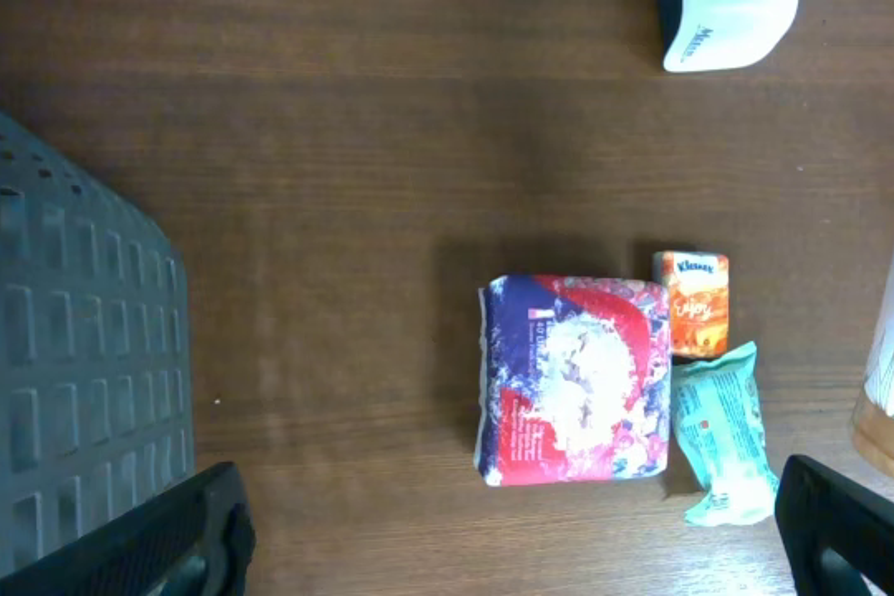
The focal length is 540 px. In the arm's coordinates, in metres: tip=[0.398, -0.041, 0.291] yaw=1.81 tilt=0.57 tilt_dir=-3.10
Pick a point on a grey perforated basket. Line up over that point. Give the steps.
Grey perforated basket: at (90, 441)
Where the gripper would land: (462, 388)
Offset right in the picture ≈ -0.167 m
Offset up in the picture ≈ -0.016 m
Picture right, in the arm's axes = (cos(yaw), sin(yaw)) = (cos(1.81), sin(1.81)) = (-0.237, 0.972)
Picture up, in the arm's axes = (-sin(yaw), cos(yaw)) = (-0.972, -0.237)
Move = offset right × picture right + offset up × picture up = -0.167 × (-0.237, 0.972) + (-0.016) × (-0.972, -0.237) = (0.055, -0.159) m
Goal = tip + move = (0.398, -0.041) + (0.055, -0.159) = (0.453, -0.200) m
Length of the move = √(0.055² + (-0.159)²) = 0.168 m
Lined up already (within 0.02 m)? 0.168 ≥ 0.02, so no
